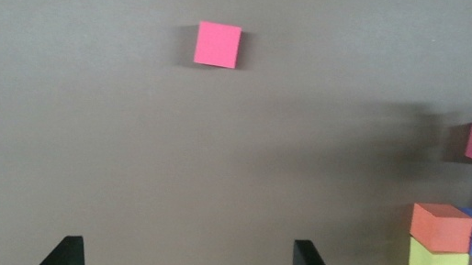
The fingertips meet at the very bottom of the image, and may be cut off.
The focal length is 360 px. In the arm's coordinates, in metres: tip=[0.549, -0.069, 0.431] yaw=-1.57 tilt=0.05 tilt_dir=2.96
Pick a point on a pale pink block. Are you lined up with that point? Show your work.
Pale pink block: pixel (218, 42)
Spot straight below the gripper: (208, 124)
Offset right in the picture ≈ 0.018 m
Offset up in the picture ≈ 0.129 m
Picture right, in the arm's axes = (cos(yaw), sin(yaw)) = (cos(-1.57), sin(-1.57)) = (0.001, -1.000)
Picture up, in the arm's axes = (-sin(yaw), cos(yaw)) = (1.000, 0.001)
Move = offset right × picture right + offset up × picture up = 0.018 × (0.001, -1.000) + 0.129 × (1.000, 0.001) = (0.129, -0.018) m
Target = tip + move = (0.549, -0.069) + (0.129, -0.018) = (0.678, -0.087) m
Length of the move = √(0.129² + (-0.018)²) = 0.130 m
Lined up (within 0.02 m)? 0.130 ≥ 0.02, so no
